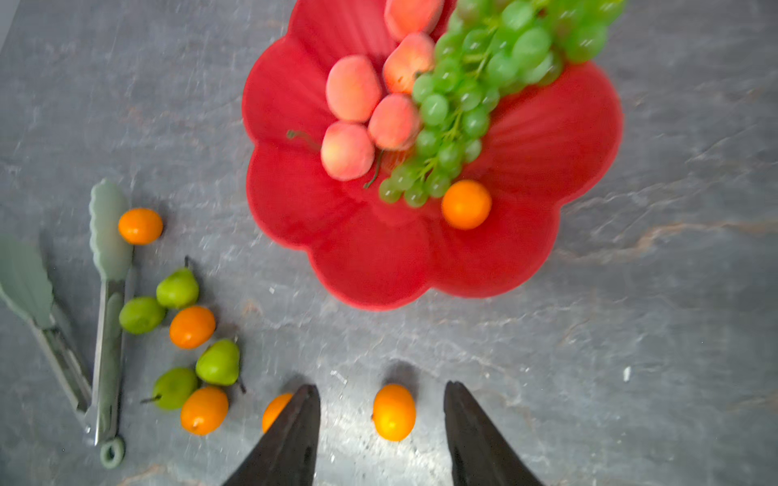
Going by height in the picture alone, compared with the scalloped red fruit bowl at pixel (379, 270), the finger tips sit lower.
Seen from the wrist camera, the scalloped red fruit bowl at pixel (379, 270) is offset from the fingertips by 0.1 inches to the left.
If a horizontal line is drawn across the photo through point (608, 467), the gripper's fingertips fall above it.
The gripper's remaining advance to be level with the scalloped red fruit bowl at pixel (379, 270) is 4.0 inches.
